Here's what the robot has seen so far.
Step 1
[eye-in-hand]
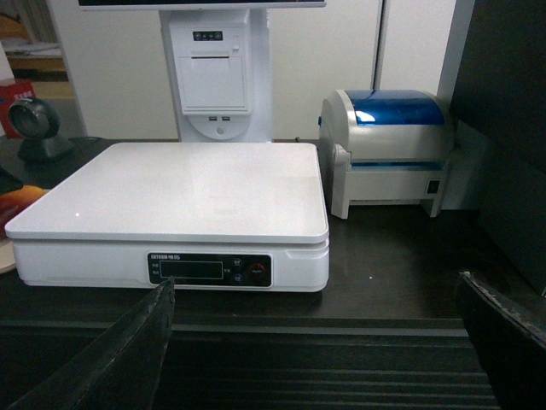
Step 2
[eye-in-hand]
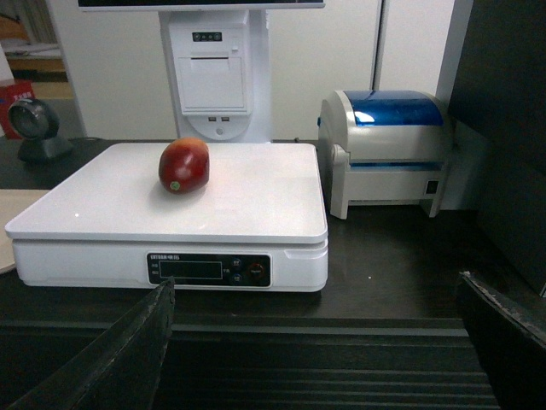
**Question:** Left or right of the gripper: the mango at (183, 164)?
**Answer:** With the gripper as reference, the mango at (183, 164) sits to the left.

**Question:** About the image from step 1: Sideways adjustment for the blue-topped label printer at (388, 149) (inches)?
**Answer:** Lining my fingers up with the blue-topped label printer at (388, 149) takes a sideways move of 5.5 in right.

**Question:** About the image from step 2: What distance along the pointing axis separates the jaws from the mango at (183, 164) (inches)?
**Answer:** Along where the gripper points, the separation between its tips and the mango at (183, 164) is 11.7 in.

